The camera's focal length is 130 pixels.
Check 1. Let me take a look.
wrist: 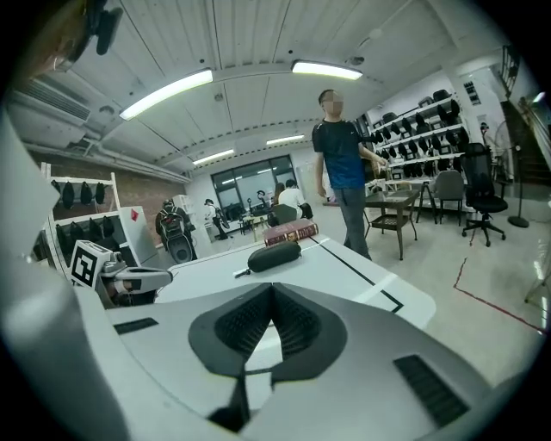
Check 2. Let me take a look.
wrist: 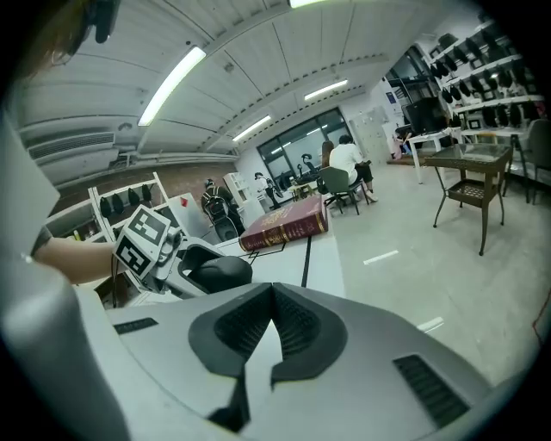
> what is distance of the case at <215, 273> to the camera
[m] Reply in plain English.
By my estimate, the case at <215, 273> is 0.18 metres from the camera.
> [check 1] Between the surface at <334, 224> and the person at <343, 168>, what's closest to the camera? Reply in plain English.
Comparing the surface at <334, 224> with the person at <343, 168>, the nearer to the camera is the person at <343, 168>.
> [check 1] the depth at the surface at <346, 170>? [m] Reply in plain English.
The range from the camera to the surface at <346, 170> is 1.01 metres.
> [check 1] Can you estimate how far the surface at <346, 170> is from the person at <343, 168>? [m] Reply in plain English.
From the person at <343, 168> to the surface at <346, 170> it is 0.03 metres.
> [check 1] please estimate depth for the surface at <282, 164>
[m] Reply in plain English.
The camera is separated from the surface at <282, 164> by 4.65 metres.
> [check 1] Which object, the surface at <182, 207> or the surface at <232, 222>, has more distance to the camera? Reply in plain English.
Of the surface at <182, 207> and the surface at <232, 222>, the one farther from the camera is the surface at <232, 222>.
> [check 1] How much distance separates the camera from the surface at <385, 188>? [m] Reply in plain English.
Relative to the camera, the surface at <385, 188> sits at a depth of 2.37 metres.
